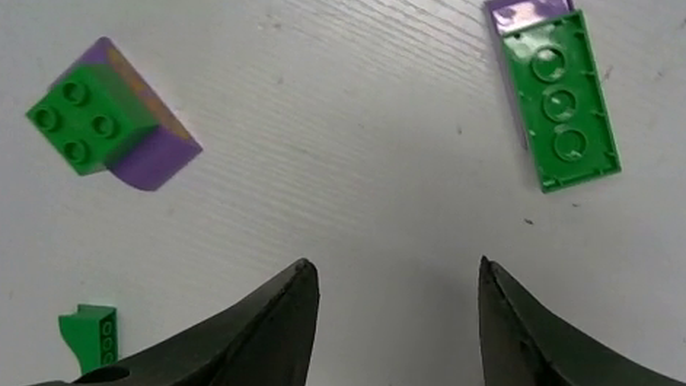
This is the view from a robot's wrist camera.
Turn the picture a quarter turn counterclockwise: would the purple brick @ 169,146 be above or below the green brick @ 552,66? below
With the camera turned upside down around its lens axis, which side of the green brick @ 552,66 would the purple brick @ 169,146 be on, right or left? right
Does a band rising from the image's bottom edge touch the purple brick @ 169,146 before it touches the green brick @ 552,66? yes
